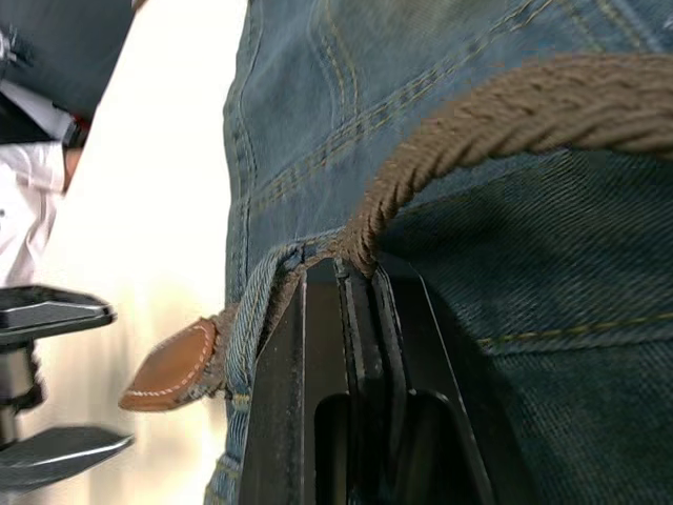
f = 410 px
Depth estimate for pixel (296, 101), please.
=> 198mm.
How far is pixel (599, 279) away from pixel (405, 158)?
=> 41mm.
Estimate the distance between the camera and pixel (599, 279).
=> 74mm.
